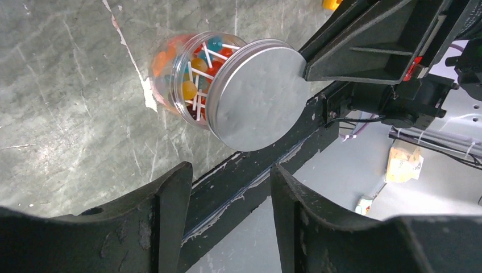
In which direction and by how much should the end effector translate sideways to align with the round silver metal lid? Answer in centimetres. Tell me briefly. Something like 1.9 cm to the right.
Camera distance of the jar @ column 229, row 83? Answer in centimetres. Tell me briefly. 14.7 cm from the camera.
The round silver metal lid: how far in front of the fingers, along the direction the hand points? Answer in centimetres. Answer in a sentence. That'd be 4.7 cm.
